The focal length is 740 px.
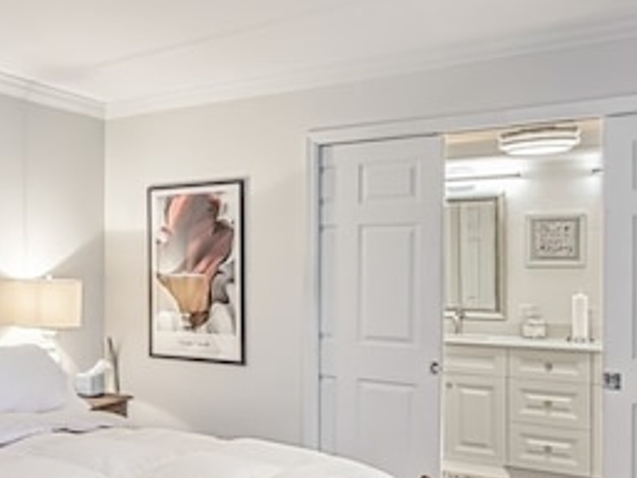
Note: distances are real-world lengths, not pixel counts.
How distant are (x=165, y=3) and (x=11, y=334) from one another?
6.38ft

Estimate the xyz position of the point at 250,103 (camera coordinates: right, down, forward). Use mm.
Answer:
(-407, -751, 4219)

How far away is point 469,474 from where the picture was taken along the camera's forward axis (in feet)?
18.0

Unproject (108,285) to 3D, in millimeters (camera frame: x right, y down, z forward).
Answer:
(-1327, 287, 4506)

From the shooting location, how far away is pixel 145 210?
4421mm

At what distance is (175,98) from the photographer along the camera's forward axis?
4.34 metres

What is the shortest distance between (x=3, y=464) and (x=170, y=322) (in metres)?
2.16

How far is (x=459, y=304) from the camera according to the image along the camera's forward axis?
6077 mm

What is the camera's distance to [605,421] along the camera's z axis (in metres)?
3.60

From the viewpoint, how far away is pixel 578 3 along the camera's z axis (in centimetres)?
333

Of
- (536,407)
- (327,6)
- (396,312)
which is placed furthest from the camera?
(536,407)

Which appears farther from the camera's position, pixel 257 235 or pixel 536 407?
pixel 536 407

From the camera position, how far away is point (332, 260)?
410 centimetres

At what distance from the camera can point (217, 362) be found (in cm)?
423

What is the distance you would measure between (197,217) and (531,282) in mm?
2772

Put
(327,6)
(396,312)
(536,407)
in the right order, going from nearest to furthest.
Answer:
(327,6)
(396,312)
(536,407)

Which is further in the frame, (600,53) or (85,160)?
(85,160)

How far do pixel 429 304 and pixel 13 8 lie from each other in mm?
2397

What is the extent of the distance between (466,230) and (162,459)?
4.13 metres

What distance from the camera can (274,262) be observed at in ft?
13.6

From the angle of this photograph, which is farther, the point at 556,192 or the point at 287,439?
the point at 556,192

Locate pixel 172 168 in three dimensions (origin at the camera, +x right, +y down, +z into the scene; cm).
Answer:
(-88, -42, 437)

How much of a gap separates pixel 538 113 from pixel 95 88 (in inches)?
89.9
